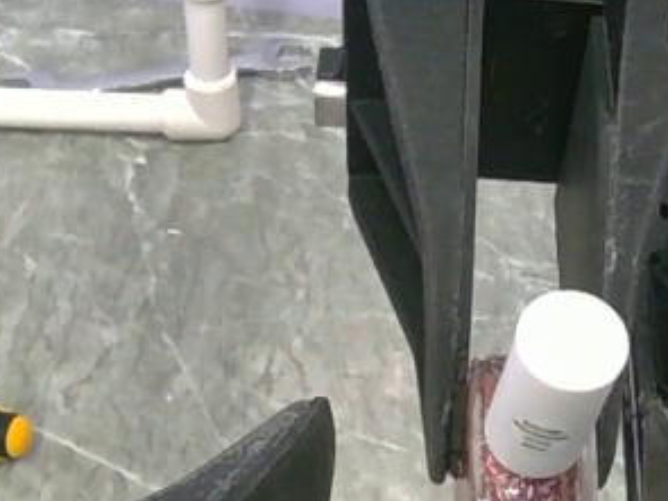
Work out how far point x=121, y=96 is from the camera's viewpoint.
70.2 centimeters.
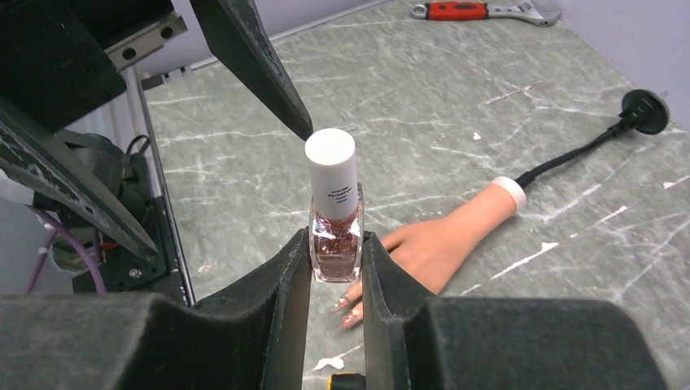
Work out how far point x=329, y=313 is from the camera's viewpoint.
41.1 centimeters.
